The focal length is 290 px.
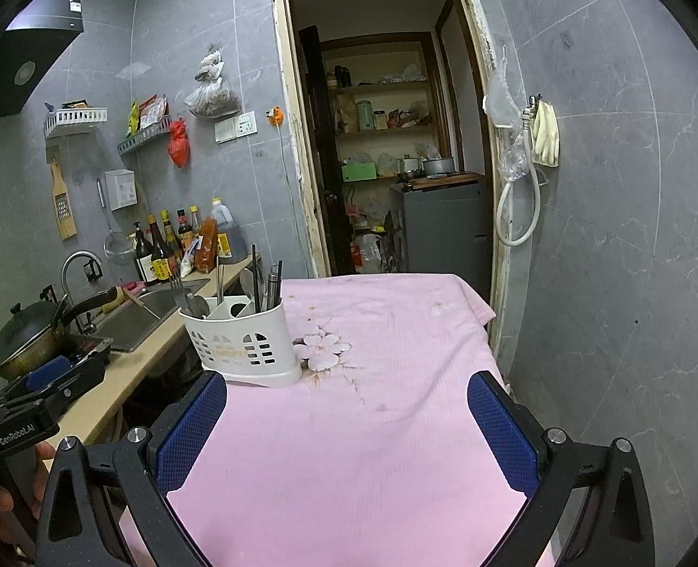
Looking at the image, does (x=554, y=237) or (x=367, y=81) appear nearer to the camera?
(x=554, y=237)

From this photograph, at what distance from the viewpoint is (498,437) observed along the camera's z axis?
0.076 meters

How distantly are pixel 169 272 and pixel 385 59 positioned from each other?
84.30 inches

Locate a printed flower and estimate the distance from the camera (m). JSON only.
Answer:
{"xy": [320, 348], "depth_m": 0.486}

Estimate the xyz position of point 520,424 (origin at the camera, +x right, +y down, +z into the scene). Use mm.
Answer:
(53, 43, 68)

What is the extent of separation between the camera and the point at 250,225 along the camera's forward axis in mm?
1031

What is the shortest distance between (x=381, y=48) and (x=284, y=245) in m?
1.862

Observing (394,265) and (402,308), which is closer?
(402,308)

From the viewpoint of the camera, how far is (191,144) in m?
0.907

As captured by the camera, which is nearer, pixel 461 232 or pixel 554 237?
pixel 554 237

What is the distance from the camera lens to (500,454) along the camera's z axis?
73mm

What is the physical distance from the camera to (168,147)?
857 millimetres

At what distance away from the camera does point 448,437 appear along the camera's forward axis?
28.6cm

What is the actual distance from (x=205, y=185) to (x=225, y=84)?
15.93 inches

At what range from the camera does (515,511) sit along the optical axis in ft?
0.582

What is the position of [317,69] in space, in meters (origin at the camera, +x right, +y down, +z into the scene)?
(-0.193, -1.371, 1.460)

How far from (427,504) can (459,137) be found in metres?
2.068

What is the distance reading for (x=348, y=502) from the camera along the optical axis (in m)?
0.227
